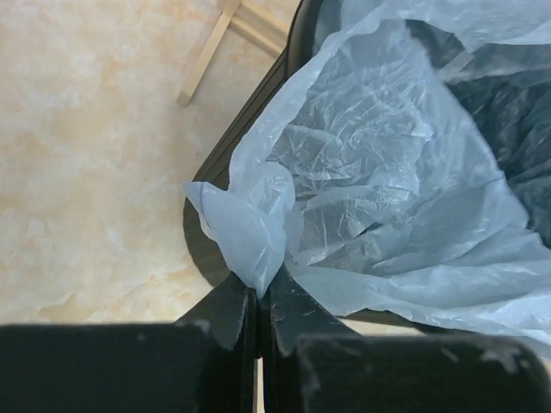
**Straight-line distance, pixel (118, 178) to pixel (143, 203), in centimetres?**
approximately 3 cm

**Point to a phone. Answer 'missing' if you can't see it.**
missing

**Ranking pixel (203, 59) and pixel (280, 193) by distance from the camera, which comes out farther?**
pixel (203, 59)

